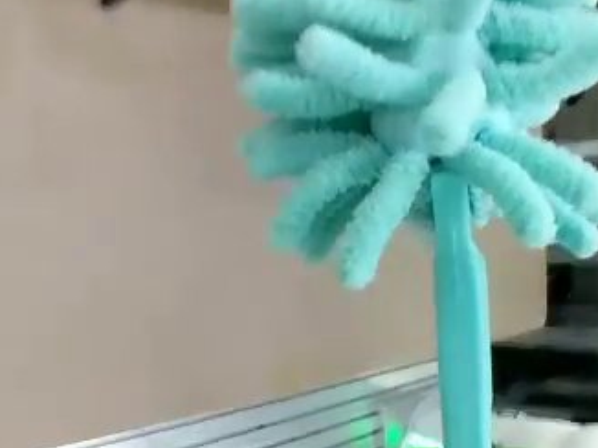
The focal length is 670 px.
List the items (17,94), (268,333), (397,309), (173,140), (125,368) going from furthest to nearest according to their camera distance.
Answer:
(397,309) → (268,333) → (173,140) → (125,368) → (17,94)

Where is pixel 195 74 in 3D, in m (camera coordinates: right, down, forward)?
(-0.101, -0.145, 0.632)

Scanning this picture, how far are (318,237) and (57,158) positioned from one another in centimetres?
44.8

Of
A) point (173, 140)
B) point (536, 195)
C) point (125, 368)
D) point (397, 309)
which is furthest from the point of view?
point (397, 309)

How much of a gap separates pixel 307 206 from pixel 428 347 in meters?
0.757

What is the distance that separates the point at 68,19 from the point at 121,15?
0.054m

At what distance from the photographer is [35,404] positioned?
0.502 metres

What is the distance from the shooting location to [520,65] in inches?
5.31

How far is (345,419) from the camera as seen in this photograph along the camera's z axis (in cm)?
94.8

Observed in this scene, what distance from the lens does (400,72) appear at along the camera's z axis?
0.123 metres

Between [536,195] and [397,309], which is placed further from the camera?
[397,309]

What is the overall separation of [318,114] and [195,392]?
0.513 metres

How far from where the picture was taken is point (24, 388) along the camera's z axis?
0.497 metres

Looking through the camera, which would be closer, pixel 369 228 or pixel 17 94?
pixel 369 228

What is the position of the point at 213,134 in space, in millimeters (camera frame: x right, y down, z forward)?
(-84, -87, 644)

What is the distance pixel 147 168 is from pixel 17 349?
0.196 meters

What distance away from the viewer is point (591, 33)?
13.3cm

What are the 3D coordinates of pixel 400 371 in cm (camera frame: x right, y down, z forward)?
(16.1, 23.5, 103.6)

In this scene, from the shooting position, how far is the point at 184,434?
763 mm

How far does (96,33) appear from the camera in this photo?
56.1cm

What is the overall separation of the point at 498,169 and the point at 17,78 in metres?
0.484

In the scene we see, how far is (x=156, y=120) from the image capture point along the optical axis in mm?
601
